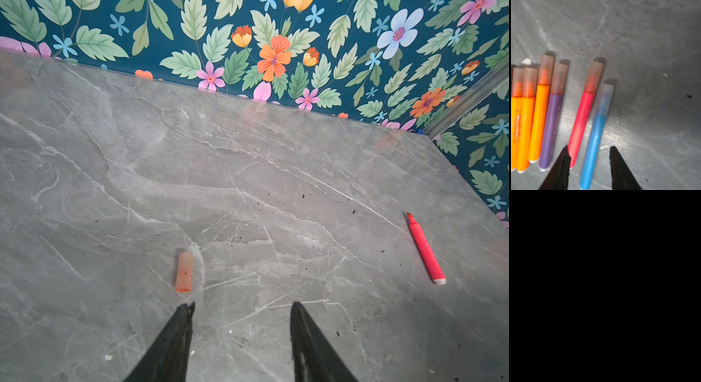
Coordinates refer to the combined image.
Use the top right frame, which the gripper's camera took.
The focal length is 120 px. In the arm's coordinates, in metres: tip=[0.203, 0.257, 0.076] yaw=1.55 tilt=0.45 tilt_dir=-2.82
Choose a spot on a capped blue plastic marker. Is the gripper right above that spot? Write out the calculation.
Capped blue plastic marker: pixel (592, 140)
Spot straight below the gripper: (594, 125)
Error right in the image ≈ -0.003 m
Error up in the image ≈ -0.017 m
Image right, in the arm's axes = (cos(yaw), sin(yaw)) = (cos(1.55), sin(1.55)) = (0.021, 1.000)
Image up, in the arm's axes = (-sin(yaw), cos(yaw)) = (-1.000, 0.021)
Move = error right × image right + error up × image up = -0.003 × (0.021, 1.000) + (-0.017) × (-1.000, 0.021) = (0.017, -0.003) m
Target = tip + move = (0.203, 0.257) + (0.017, -0.003) = (0.220, 0.254) m
Distance to move = √(0.017² + (-0.003)²) = 0.017 m
Lined up (within 0.02 m)? 0.017 < 0.02, so yes
